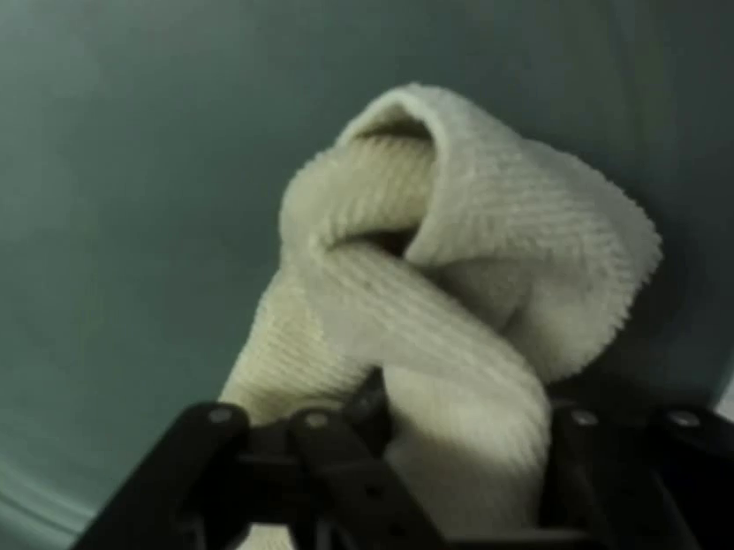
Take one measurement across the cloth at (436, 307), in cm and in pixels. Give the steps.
Actual size ≈ 7.3 cm
Edges: (280, 232), (573, 374)
Apparent size = √((573 - 280)² + (374 - 232)²) = 326 px
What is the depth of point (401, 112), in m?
0.13
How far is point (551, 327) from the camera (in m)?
0.14
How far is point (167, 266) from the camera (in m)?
0.18
